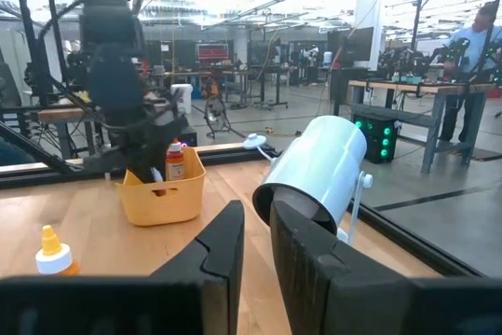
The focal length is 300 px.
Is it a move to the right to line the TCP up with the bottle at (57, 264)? no
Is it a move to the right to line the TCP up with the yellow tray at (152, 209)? no
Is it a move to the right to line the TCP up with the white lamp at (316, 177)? yes
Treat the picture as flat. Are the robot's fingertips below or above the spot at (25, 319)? above
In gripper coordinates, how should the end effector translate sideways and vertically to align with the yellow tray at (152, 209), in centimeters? 13.0 centimeters left, 16.7 centimeters down
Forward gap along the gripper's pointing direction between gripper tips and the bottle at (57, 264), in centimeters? 11.3 centimeters
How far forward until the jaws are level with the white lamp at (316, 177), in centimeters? 21.9 centimeters
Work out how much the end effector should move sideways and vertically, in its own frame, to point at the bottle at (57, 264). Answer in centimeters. 15.7 centimeters left, 11.1 centimeters down
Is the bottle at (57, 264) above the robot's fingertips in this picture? no
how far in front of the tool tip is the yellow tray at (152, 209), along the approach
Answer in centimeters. 31.2 centimeters
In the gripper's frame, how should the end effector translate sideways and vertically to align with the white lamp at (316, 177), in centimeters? 8.5 centimeters right, 7.6 centimeters down
